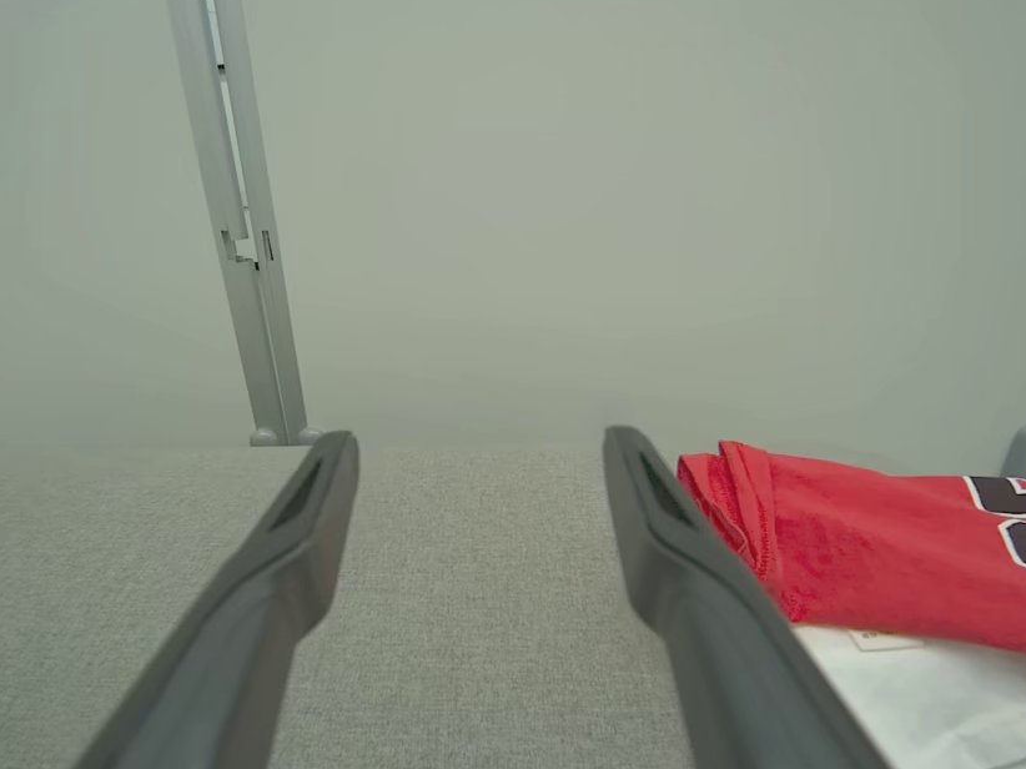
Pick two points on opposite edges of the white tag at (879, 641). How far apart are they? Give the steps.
Real size ~ 2.8 cm
Opposite edges: (852, 640), (923, 643)
Size in the image = sqrt((923 - 852)**2 + (643 - 640)**2) = 71 px
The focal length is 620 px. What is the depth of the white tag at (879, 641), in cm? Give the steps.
Depth = focal length * real size / size in the image = 620 * 2.8 / 71 = 24.5 cm
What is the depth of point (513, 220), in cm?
70.6
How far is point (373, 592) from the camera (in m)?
0.34
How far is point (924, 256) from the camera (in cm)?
69.0
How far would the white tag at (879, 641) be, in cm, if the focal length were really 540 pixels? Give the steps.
Depth = focal length * real size / size in the image = 540 * 2.8 / 71 = 21.3 cm
